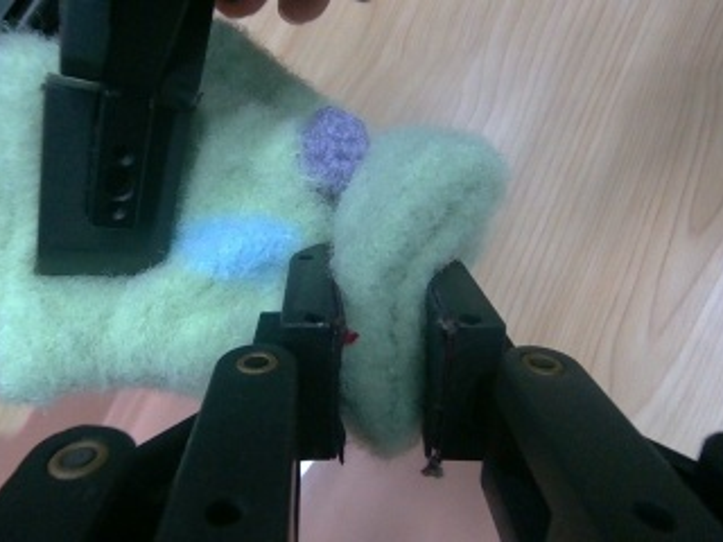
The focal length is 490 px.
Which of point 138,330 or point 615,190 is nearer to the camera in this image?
point 138,330

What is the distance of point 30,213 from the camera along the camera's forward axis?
8.8 centimetres

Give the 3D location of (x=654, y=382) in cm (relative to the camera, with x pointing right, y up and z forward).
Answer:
(11.9, -4.6, 20.9)

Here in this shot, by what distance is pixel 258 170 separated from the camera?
0.102m

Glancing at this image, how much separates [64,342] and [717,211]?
25.3 centimetres

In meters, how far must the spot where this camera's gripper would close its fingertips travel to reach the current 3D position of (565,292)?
0.150

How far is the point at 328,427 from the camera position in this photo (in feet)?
0.256

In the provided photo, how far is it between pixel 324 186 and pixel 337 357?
0.039 meters

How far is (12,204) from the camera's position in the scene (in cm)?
8.7

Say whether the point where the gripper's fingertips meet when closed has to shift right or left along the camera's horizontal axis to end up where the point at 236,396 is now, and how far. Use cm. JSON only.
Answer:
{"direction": "left", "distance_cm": 1.7}

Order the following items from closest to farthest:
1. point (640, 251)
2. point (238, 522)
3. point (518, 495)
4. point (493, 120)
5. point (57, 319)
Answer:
point (238, 522) < point (518, 495) < point (57, 319) < point (640, 251) < point (493, 120)

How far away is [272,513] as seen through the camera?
0.046m

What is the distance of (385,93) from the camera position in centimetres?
30.6

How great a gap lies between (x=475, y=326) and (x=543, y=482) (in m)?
0.024

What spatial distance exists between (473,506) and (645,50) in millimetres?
238

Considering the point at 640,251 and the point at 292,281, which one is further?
the point at 640,251

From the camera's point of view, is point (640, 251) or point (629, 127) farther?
point (629, 127)

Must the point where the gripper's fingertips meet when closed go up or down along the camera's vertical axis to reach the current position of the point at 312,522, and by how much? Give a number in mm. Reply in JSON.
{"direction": "down", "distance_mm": 111}

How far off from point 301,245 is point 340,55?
27.0 centimetres

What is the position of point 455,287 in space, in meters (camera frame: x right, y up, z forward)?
(0.016, -0.003, 0.087)

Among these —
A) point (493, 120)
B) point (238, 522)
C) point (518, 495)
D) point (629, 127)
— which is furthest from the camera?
point (493, 120)

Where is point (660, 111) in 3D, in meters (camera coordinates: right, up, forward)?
(0.144, 0.077, 0.246)

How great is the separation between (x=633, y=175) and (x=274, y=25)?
0.268 metres

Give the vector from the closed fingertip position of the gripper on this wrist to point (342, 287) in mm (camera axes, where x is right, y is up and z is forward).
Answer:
(-5, 5, -25)

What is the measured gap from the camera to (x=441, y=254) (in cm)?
9.2

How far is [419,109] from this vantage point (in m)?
0.294

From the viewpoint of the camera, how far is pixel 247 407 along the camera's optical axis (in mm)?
60
